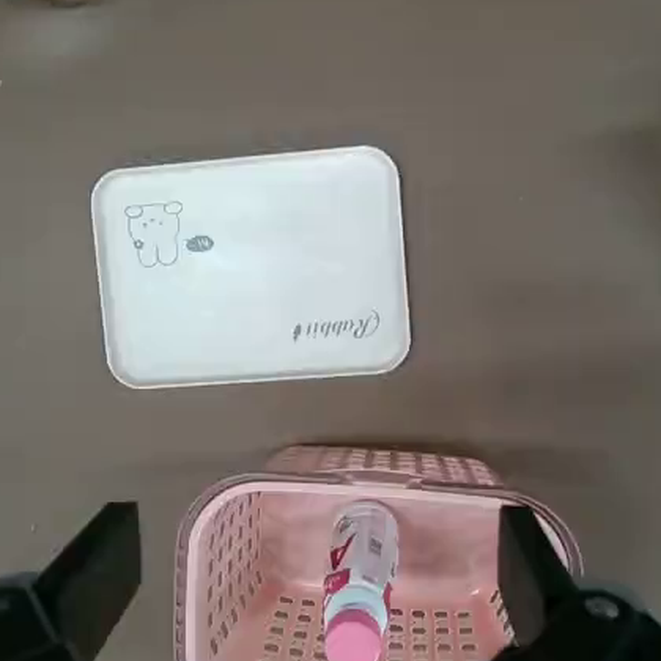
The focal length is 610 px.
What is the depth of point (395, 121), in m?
0.594
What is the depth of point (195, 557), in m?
0.461
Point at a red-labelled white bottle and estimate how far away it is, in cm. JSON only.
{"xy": [359, 584], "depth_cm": 45.4}
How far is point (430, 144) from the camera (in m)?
0.593
